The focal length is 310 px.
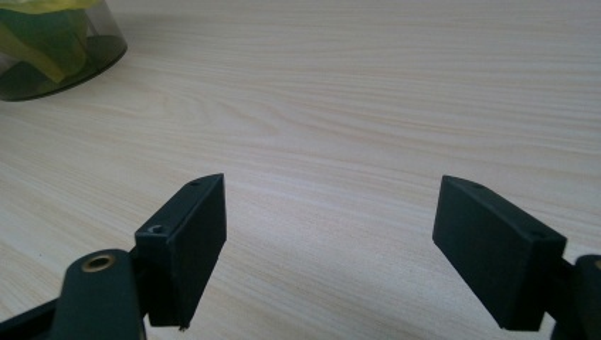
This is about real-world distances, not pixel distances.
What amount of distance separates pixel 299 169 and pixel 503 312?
0.418 feet

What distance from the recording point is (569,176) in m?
0.152

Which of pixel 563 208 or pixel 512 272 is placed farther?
pixel 563 208

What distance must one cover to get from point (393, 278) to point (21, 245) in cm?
20.4

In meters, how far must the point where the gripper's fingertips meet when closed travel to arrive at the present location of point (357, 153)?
0.079

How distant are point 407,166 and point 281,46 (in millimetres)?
193

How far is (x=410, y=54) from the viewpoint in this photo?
255mm

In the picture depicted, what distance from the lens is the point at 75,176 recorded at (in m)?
0.212

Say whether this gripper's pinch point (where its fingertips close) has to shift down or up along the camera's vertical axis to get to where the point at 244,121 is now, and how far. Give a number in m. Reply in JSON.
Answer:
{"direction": "up", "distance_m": 0.042}

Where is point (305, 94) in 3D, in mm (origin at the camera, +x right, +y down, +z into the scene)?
(4, -58, 237)

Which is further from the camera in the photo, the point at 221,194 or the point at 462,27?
the point at 462,27

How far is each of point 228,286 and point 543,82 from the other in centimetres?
23.4

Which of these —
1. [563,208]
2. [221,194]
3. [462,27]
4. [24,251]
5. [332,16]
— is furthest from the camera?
[332,16]

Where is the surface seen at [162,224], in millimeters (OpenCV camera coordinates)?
(-29, 12, 65)

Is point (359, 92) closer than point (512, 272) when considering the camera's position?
No

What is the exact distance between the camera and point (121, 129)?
0.244 meters

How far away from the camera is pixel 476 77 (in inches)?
8.64

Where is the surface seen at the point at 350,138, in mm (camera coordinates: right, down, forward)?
(32, -20, 196)

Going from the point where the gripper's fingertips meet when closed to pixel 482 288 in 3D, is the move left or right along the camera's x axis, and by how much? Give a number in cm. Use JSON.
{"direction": "right", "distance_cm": 3.7}

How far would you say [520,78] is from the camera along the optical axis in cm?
21.1

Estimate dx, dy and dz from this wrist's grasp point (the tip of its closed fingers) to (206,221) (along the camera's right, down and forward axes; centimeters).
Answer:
(-3.3, 0.7, -3.2)

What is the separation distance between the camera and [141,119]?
24.9 cm

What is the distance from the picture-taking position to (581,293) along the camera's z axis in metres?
0.057

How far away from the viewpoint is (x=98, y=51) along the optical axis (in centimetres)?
32.0

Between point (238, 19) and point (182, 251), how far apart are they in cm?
37.1

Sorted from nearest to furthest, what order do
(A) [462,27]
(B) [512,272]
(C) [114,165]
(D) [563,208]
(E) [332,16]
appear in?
(B) [512,272]
(D) [563,208]
(C) [114,165]
(A) [462,27]
(E) [332,16]

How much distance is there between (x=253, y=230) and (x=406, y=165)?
0.301 feet
